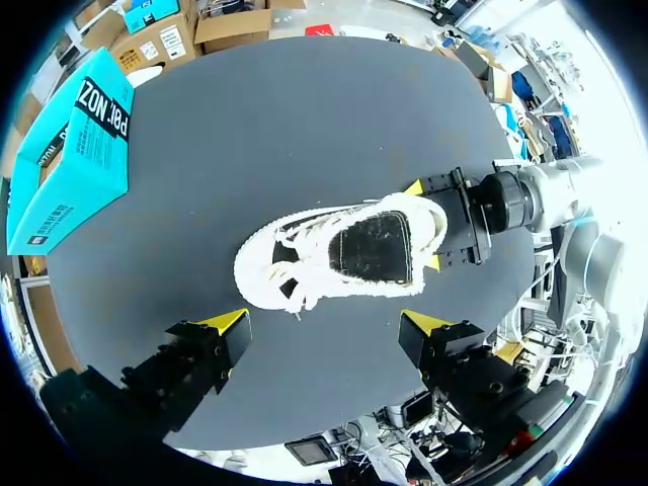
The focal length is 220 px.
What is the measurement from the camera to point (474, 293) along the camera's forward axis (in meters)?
0.319

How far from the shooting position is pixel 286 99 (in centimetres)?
26.0

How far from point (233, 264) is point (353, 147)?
0.221 m

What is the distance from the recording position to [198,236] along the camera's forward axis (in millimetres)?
231

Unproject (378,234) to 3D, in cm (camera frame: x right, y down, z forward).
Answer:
(4.3, -0.3, 17.2)

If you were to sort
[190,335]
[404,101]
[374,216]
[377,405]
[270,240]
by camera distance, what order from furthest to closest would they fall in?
[404,101], [377,405], [270,240], [374,216], [190,335]

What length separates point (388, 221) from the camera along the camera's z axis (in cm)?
17.0

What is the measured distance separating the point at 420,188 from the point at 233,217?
24.5 centimetres

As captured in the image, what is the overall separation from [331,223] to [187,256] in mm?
187

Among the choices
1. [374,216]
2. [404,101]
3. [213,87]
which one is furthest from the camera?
[404,101]

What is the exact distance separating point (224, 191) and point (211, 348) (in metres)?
0.218

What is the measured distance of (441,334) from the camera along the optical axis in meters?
0.069

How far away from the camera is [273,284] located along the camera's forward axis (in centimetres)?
19.4

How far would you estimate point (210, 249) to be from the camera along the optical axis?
0.233 metres

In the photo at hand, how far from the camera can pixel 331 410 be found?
25.7 cm

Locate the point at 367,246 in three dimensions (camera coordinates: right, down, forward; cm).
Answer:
(3.4, 0.7, 17.6)

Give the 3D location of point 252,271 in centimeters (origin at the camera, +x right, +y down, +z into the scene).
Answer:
(-7.5, 3.5, 20.9)

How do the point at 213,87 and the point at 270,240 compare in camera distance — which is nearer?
the point at 270,240

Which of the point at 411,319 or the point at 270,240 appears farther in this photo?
the point at 270,240

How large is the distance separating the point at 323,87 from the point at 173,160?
24.5 centimetres

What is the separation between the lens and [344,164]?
273mm

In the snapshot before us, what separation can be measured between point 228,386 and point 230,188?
0.897 ft

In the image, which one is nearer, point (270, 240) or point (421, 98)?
point (270, 240)
